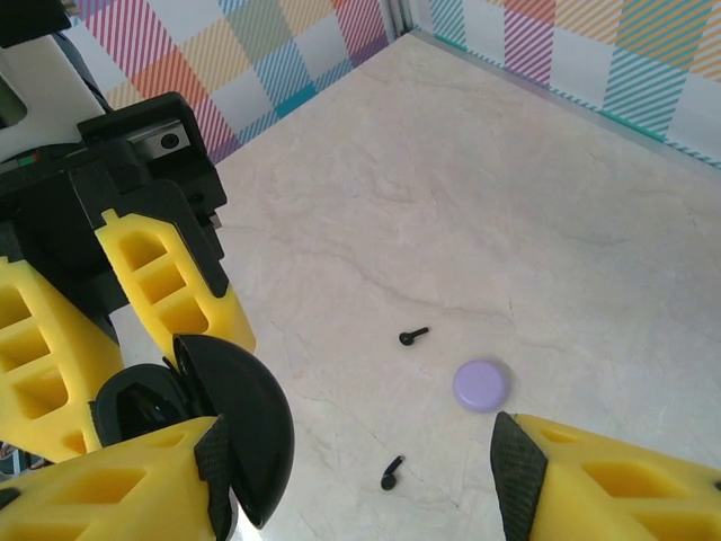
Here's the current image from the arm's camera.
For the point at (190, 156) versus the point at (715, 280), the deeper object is the point at (715, 280).
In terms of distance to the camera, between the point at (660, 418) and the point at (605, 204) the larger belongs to the point at (605, 204).
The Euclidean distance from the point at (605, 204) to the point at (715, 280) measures 12.9 cm.
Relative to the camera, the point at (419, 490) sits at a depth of 39.5 cm.
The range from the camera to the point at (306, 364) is 49.6 cm.
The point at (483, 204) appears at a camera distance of 54.2 cm.
